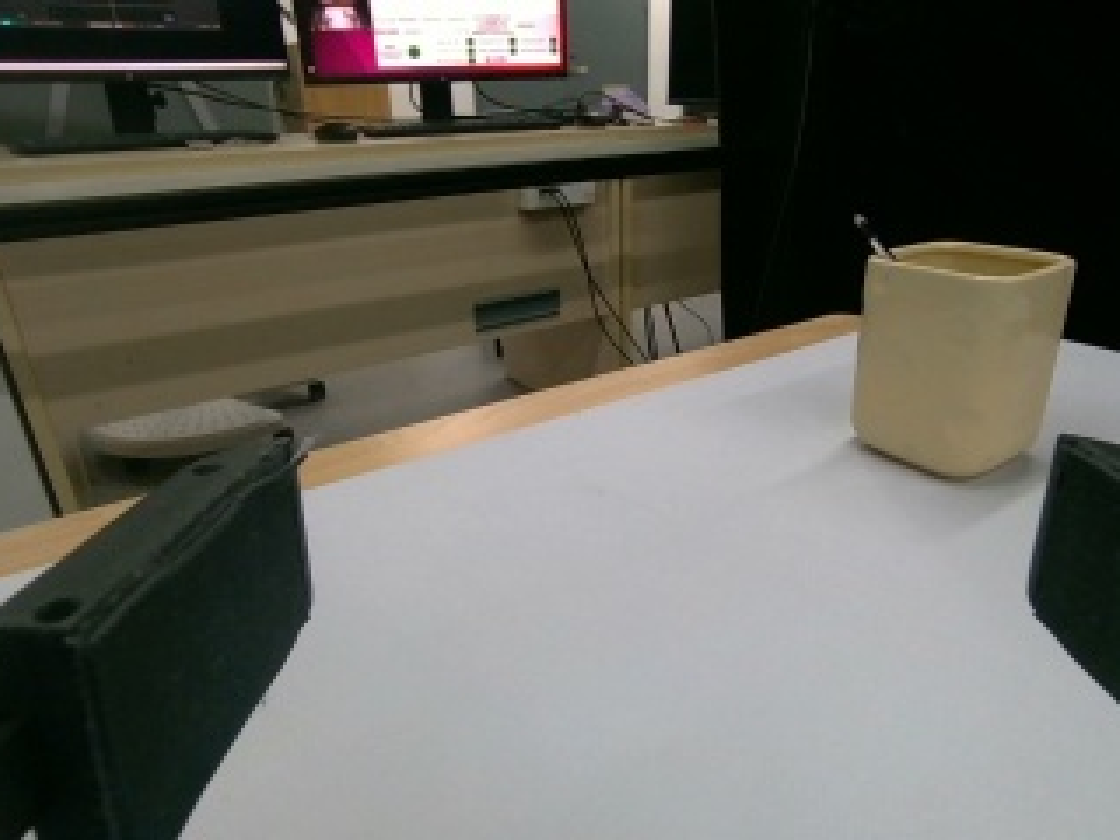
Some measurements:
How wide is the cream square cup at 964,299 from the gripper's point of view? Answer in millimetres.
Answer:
96 mm
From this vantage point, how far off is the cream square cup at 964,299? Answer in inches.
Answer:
14.2 in
